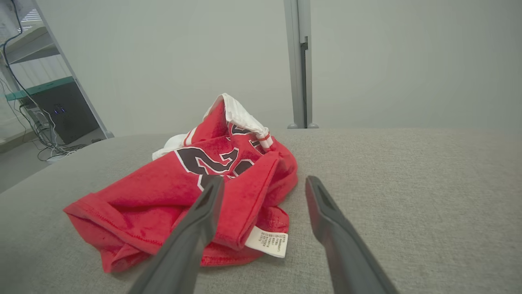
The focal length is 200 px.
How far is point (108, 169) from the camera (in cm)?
35.4
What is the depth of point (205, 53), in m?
0.677
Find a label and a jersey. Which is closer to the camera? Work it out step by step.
Label: pixel (267, 240), depth ~ 16.2 cm
Jersey: pixel (195, 179), depth ~ 19.4 cm
Depths: 16.2 < 19.4
Answer: label
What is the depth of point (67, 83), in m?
1.909
